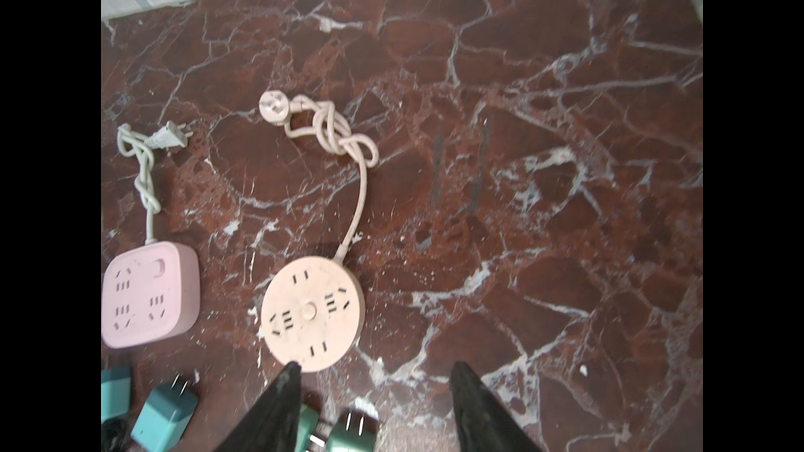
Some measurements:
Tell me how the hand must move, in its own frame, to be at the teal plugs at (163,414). Left 204 millimetres, down 179 millimetres and forward 86 millimetres
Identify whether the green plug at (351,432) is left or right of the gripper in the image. Left
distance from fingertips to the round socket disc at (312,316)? 165 millimetres
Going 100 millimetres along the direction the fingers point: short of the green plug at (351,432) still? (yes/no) No
